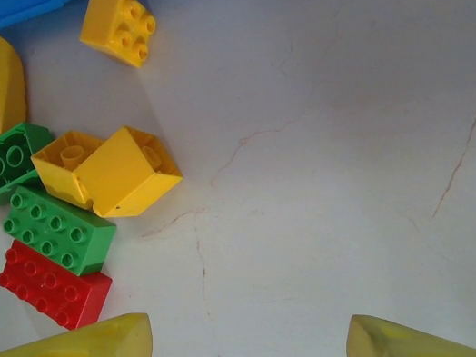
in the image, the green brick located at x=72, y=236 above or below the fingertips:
Above.
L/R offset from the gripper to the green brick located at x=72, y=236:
0.100 m left.
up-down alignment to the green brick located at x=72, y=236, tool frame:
0.034 m down.
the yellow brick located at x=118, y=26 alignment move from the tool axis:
0.070 m left / 0.072 m up.
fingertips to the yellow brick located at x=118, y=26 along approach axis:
0.141 m.
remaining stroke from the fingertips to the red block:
0.085 m.
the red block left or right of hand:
Left.
